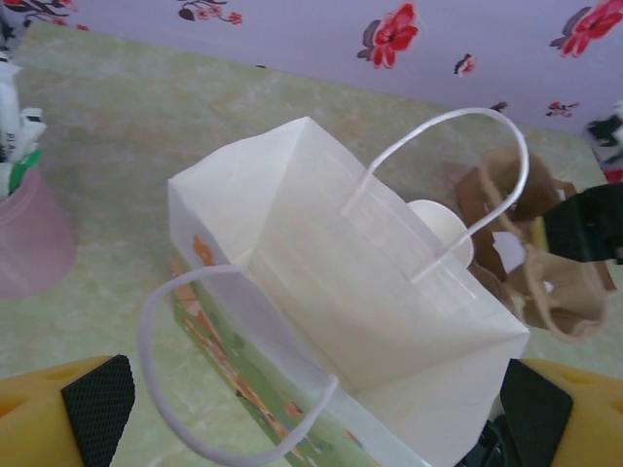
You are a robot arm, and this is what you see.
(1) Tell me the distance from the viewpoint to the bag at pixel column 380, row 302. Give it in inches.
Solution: ~13 in
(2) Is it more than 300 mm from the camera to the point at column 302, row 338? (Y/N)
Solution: Y
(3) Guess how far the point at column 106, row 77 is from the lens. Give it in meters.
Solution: ~0.57 m
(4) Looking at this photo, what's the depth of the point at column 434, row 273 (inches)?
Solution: ~11 in
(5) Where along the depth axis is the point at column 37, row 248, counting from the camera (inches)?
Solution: ~14 in
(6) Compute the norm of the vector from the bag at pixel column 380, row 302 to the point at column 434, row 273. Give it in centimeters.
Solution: ~7 cm
